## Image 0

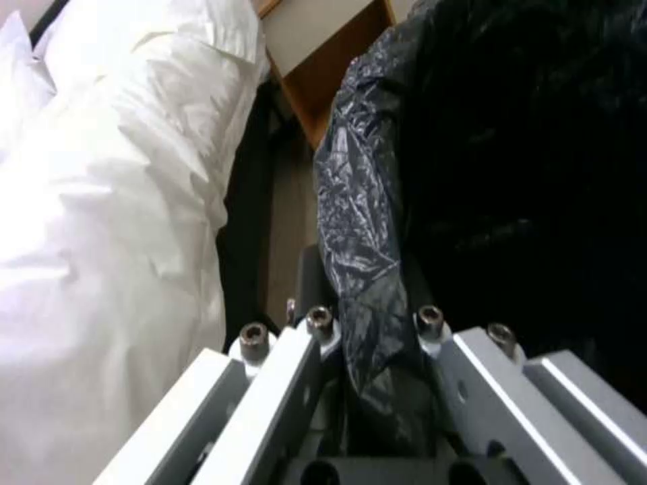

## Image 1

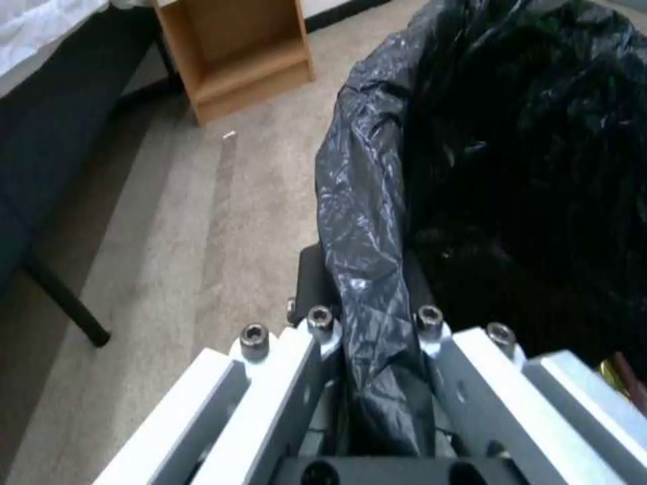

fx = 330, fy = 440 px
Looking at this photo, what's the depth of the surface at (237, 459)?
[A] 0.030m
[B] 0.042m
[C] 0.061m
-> [C]
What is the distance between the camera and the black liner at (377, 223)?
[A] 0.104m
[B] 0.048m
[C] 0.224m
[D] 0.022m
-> [A]
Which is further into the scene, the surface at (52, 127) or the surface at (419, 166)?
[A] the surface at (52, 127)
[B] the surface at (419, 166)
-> [A]
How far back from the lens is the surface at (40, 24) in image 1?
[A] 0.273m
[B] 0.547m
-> [B]
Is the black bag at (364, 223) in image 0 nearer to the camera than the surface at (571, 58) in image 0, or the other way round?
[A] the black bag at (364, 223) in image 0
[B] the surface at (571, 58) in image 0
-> [A]
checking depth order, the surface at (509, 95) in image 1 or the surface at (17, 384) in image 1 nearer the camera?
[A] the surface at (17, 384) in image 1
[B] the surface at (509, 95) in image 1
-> [B]
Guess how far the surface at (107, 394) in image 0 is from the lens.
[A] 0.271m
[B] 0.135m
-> [A]
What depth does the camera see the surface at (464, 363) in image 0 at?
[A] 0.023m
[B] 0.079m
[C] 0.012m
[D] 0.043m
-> [B]
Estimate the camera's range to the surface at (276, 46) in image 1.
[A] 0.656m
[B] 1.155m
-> [B]
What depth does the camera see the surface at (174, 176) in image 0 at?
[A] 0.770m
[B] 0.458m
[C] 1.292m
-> [B]
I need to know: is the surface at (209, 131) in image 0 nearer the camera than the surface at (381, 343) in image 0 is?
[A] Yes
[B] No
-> [B]
